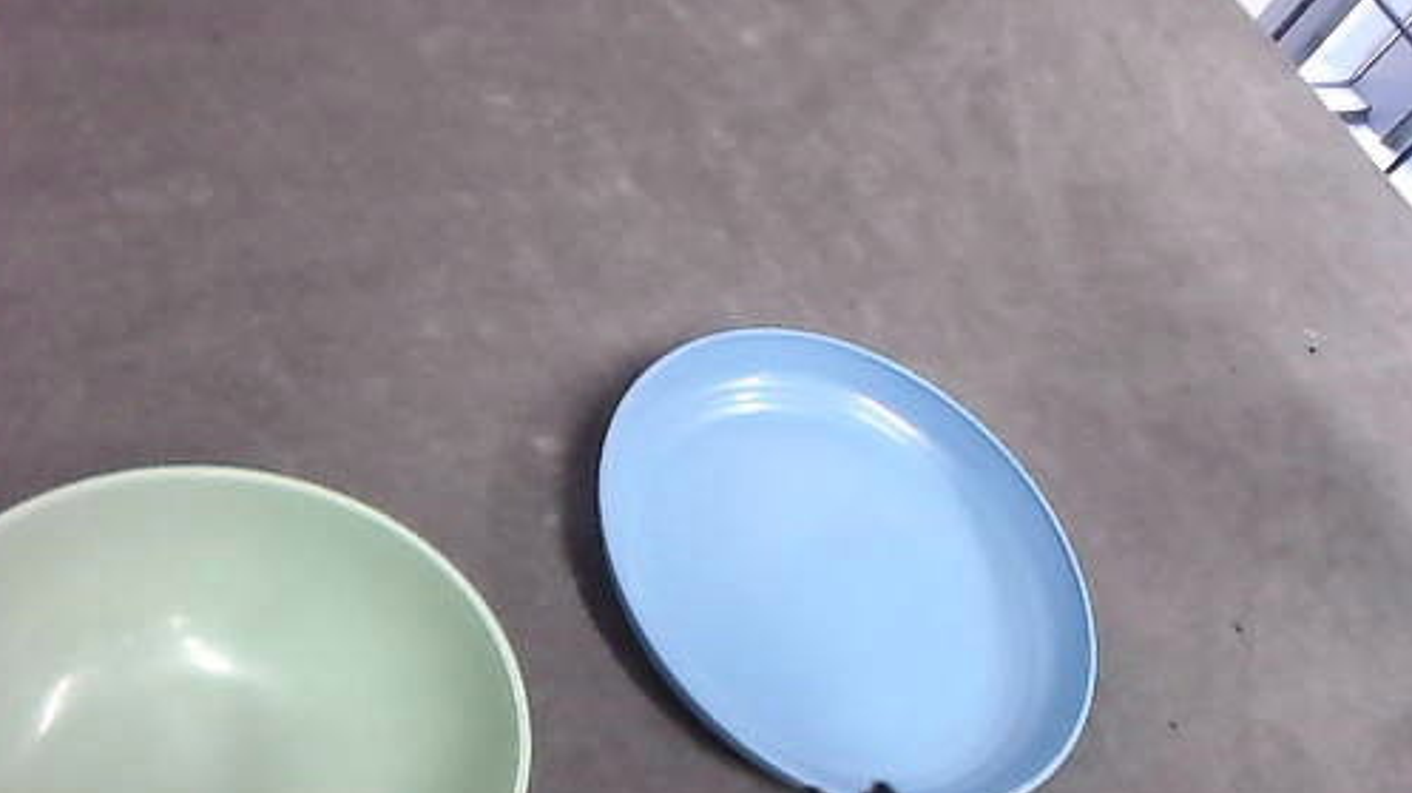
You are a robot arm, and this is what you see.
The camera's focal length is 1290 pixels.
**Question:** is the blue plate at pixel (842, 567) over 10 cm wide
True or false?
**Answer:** True

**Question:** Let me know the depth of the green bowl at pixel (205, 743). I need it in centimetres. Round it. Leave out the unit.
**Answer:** 34

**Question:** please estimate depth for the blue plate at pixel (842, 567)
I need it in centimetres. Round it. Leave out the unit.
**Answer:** 47

